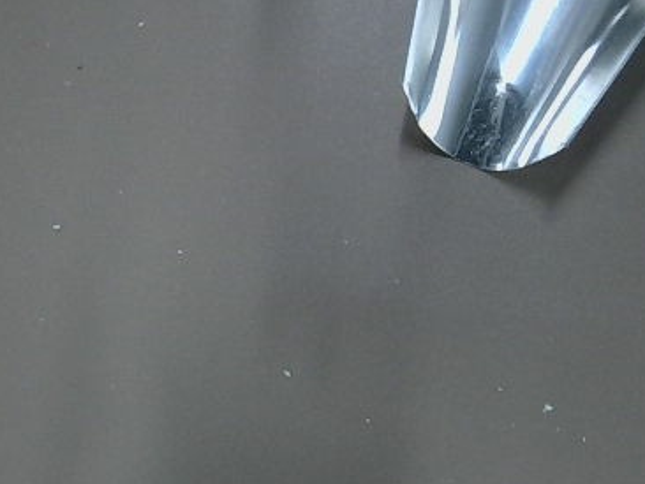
The camera depth at pixel (341, 245) is 33 centimetres.
Looking through the camera, pixel (593, 338) is about 32 centimetres away.
Comparing pixel (554, 330) and pixel (2, 85), the more distant object is pixel (2, 85).
From where the picture was taken, pixel (439, 347) is about 32 centimetres away.
The distance between the lens and pixel (607, 83) is 31 centimetres.
The distance from the camera to pixel (610, 462) comes out to 31 centimetres.
The segment joining pixel (607, 83) and pixel (439, 347) has a length of 12 centimetres.
